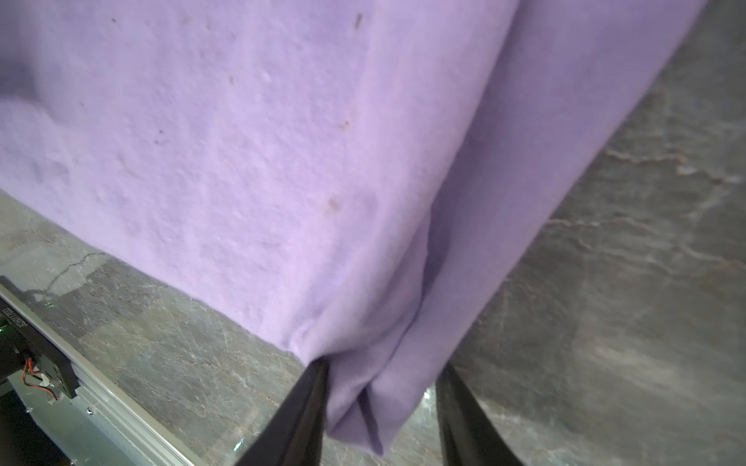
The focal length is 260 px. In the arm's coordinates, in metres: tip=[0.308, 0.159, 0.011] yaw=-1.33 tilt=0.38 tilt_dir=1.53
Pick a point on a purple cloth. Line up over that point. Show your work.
Purple cloth: at (363, 407)
Going straight down, the gripper lands at: (380, 376)
Offset right in the picture: about -0.004 m
Offset up in the picture: about -0.007 m
Picture right, in the arm's axes = (cos(yaw), sin(yaw)) = (cos(-1.33), sin(-1.33)) = (0.238, -0.971)
Picture up, in the arm's axes = (-sin(yaw), cos(yaw)) = (0.971, 0.238)
Move = offset right * picture right + offset up * picture up = -0.004 * (0.238, -0.971) + (-0.007) * (0.971, 0.238) = (-0.008, 0.002) m
Goal = tip + move = (0.308, 0.159) + (-0.008, 0.002) = (0.300, 0.161) m
Distance to move = sqrt((-0.008)^2 + 0.002^2) = 0.008 m
Lined up already (within 0.02 m)? 0.008 < 0.02, so yes
